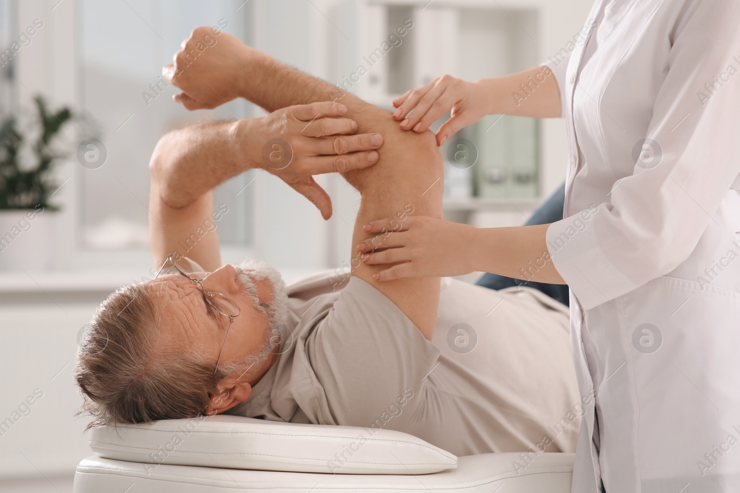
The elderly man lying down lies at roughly 110.5 cm from the camera.
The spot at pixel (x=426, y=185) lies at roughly 106.7 cm from the camera.
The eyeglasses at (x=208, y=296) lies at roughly 109.3 cm from the camera.
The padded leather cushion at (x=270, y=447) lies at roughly 95.8 cm from the camera.
